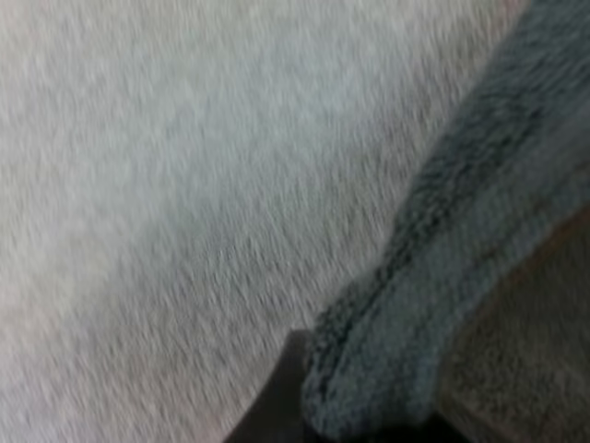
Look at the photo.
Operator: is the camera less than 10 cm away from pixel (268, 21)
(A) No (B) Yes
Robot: A
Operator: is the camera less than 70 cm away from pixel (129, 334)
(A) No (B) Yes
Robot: B
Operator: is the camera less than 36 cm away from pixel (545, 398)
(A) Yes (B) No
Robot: A
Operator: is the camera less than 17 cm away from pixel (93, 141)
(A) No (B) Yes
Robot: A
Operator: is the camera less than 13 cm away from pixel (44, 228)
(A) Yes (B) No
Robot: B
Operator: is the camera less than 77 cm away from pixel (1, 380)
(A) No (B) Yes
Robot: B
